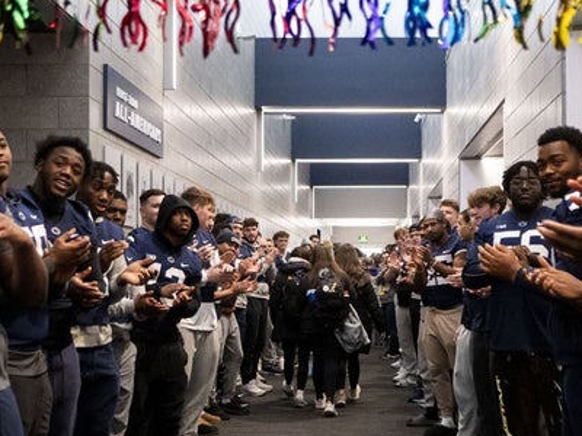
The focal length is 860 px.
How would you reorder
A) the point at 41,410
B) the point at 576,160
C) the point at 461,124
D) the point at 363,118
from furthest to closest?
the point at 363,118 > the point at 461,124 > the point at 576,160 > the point at 41,410

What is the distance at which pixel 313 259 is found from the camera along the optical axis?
6950 millimetres

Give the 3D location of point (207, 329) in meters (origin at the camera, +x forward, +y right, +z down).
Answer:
(5.00, -0.48, 0.65)

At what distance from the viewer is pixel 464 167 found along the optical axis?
42.0 feet

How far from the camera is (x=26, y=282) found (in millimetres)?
2188

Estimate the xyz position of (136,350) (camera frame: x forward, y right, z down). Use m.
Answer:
(4.14, -0.74, 0.64)

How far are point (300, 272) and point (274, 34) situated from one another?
5963 millimetres

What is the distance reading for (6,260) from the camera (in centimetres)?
223

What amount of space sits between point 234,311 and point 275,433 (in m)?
1.53

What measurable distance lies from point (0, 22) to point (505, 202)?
382cm

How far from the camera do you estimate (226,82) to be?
1191 cm

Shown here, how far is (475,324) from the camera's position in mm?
4399

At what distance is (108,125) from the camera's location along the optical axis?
618cm

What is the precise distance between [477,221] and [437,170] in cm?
1157

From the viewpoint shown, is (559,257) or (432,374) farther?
(432,374)

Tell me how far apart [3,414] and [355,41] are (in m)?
12.2

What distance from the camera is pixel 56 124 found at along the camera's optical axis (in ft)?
19.2

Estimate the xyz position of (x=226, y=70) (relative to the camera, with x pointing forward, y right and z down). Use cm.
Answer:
(1194, -90, -204)

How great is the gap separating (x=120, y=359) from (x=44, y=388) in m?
1.22

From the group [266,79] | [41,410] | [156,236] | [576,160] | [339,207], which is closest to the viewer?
[41,410]

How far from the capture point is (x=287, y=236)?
10057 mm

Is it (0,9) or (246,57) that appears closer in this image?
(0,9)
